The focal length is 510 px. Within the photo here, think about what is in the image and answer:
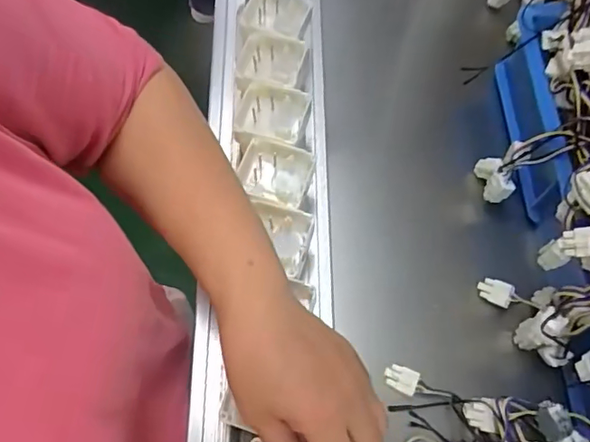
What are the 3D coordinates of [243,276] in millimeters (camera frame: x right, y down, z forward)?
(-30, 32, 296)

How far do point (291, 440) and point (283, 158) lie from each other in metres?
0.207

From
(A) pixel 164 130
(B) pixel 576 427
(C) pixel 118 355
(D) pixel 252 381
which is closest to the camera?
(C) pixel 118 355

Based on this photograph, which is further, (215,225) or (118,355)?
(215,225)

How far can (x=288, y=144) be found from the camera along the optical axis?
0.388 meters

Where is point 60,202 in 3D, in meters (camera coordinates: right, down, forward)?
(-0.109, -0.009, 0.237)

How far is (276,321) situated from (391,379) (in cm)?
22.9

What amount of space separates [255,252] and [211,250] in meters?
0.026

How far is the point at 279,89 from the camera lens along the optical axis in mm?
409

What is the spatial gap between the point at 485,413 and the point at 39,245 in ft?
1.216

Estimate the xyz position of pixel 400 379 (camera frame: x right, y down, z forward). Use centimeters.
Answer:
(9.7, 14.6, 47.2)

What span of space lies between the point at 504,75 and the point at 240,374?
1.816ft

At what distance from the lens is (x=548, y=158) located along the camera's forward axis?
493mm

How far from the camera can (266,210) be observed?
14.73 inches

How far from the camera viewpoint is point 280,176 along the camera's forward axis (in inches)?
15.79

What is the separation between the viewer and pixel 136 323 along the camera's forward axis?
10.59 inches

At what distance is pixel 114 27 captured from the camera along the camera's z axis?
321mm

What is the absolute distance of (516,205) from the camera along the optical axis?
559 millimetres

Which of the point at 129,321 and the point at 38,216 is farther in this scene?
the point at 129,321

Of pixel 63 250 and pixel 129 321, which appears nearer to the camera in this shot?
pixel 63 250

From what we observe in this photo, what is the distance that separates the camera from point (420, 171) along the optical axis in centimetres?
109.0

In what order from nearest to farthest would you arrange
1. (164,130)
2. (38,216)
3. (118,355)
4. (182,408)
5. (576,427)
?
(38,216) < (118,355) < (164,130) < (182,408) < (576,427)

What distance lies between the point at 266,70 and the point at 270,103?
0.045m
